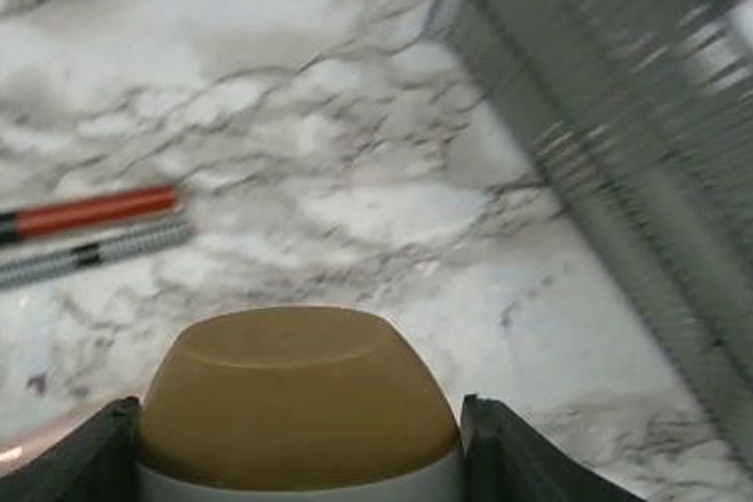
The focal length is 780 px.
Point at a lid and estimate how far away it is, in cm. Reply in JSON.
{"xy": [267, 399], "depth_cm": 12.3}
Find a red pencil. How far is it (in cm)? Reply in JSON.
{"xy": [14, 226], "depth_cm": 30.7}
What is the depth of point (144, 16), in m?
0.321
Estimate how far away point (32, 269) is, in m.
0.313
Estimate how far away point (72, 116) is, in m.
0.320
